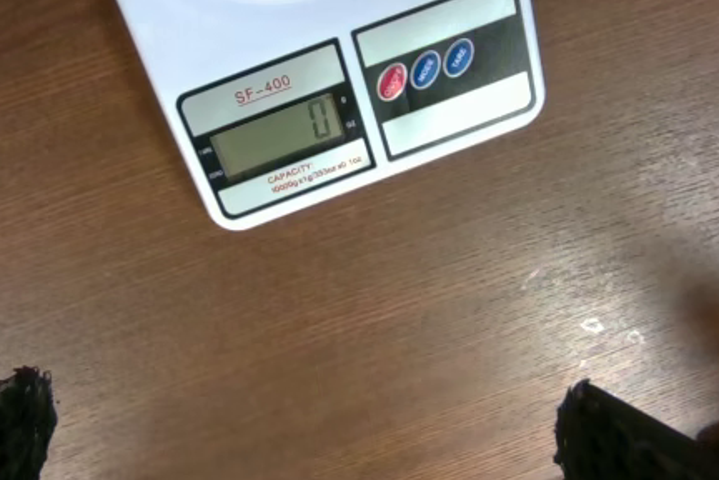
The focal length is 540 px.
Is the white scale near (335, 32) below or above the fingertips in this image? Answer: Above.
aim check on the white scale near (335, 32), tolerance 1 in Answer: no
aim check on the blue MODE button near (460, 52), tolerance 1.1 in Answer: no
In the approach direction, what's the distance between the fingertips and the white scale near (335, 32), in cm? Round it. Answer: Approximately 15 cm.
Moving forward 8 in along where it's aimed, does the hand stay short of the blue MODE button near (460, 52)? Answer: no
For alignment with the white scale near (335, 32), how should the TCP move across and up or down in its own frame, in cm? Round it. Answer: 1 cm to the right and 4 cm up.
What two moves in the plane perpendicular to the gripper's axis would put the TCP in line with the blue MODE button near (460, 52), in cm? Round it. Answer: 6 cm to the right and 4 cm up.
